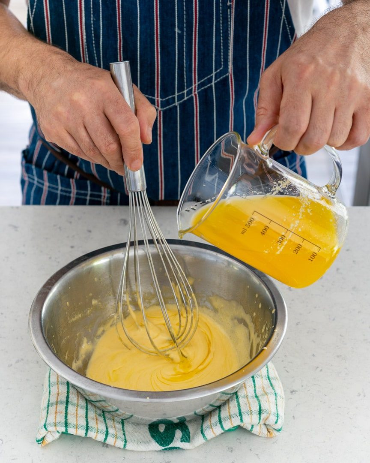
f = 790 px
dist the kitchen towel at pixel (162,433) to the stainless steel mixing bowl at pixel (96,305): 17.5 centimeters
dist the glass measuring jug at pixel (264,210) to the metal whisk at pixel (161,258): 15.7 centimeters
true width of the glass measuring jug: 12.4 centimeters
the metal whisk real-world length: 29.9 centimeters
longest extent of the stainless steel mixing bowl: 25.1 centimeters
